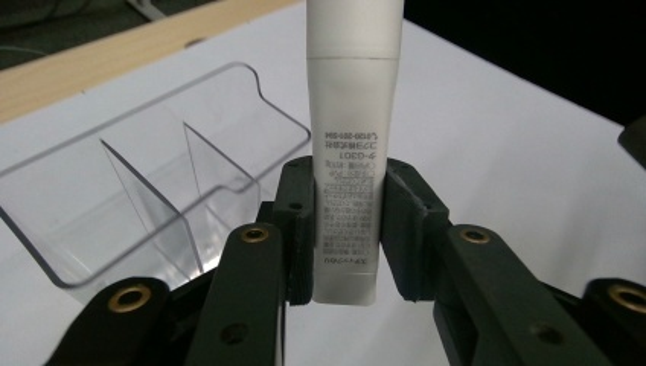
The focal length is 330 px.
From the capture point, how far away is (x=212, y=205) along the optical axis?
140 mm

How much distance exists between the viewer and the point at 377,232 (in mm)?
96

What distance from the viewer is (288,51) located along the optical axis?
15.02 inches

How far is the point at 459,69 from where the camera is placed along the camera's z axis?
0.42 meters

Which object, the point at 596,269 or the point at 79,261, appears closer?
the point at 79,261

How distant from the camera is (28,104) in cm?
30.4

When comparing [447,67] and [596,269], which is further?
[447,67]

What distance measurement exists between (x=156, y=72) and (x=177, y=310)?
323 millimetres

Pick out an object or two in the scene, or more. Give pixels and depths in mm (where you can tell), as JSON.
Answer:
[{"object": "white tube", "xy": [351, 153], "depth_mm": 85}, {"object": "clear organizer", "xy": [153, 189]}]

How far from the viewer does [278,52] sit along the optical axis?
37.5cm

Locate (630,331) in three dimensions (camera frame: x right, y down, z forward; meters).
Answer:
(0.049, 0.024, 0.053)

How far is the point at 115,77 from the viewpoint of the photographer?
1.128 feet

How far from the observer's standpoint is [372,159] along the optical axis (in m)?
0.09

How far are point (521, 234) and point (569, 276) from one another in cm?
4.4

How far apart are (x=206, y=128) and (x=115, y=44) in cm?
27.6

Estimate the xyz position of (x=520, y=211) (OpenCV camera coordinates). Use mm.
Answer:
(174, 25, 291)

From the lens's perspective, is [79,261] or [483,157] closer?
[79,261]

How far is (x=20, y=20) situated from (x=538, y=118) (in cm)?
187.9
